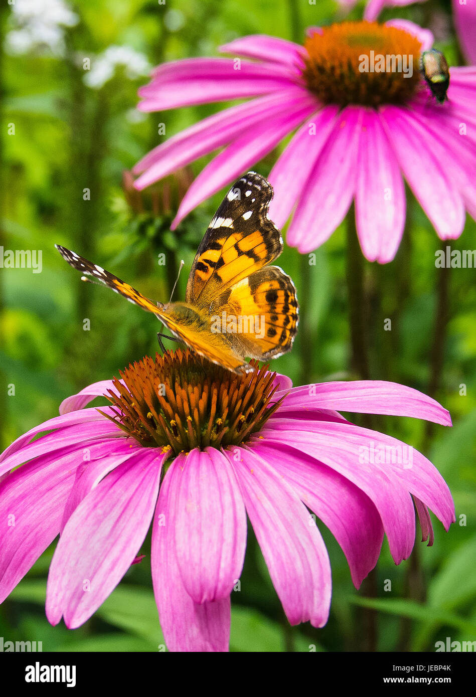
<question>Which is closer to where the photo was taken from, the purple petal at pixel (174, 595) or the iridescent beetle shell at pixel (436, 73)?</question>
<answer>purple petal</answer>
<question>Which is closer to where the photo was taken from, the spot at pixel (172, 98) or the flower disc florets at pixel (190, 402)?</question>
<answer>flower disc florets at pixel (190, 402)</answer>
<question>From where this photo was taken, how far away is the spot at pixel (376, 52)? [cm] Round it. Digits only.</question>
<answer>26</answer>
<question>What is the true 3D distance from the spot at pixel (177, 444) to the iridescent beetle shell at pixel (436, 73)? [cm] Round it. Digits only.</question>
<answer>11</answer>
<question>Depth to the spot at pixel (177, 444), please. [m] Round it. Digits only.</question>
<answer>0.19</answer>
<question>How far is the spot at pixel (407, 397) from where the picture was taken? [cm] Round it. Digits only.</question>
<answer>20</answer>
